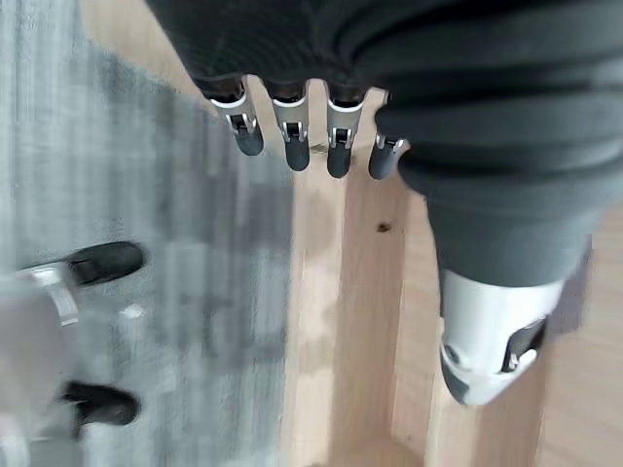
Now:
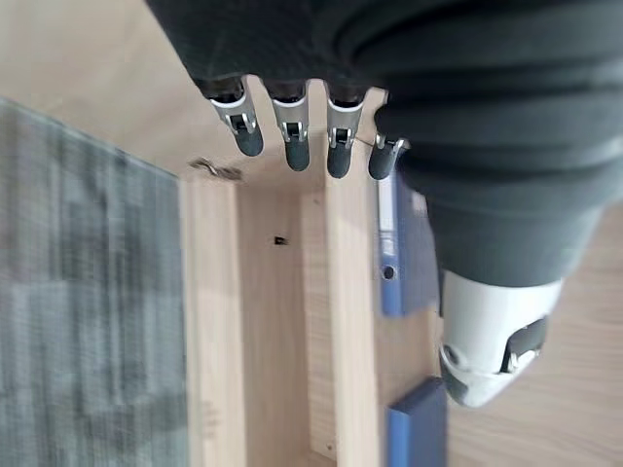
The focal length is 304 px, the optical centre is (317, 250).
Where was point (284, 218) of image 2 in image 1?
[391, 206]
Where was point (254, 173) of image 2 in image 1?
hidden
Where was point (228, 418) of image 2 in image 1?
[314, 386]
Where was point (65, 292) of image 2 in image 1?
[202, 252]
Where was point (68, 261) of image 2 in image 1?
[206, 228]
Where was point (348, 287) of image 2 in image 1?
hidden
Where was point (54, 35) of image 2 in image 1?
hidden
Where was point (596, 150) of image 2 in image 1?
on the gripper
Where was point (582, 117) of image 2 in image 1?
on the gripper
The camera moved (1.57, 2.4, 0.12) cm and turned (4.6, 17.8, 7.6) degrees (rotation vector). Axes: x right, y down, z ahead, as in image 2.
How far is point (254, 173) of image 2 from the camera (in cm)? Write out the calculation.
In image 1: hidden, so can't triangulate
Estimated depth: about 58.6 cm
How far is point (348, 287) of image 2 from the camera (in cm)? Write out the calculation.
In image 1: hidden, so can't triangulate
Estimated depth: about 40.4 cm
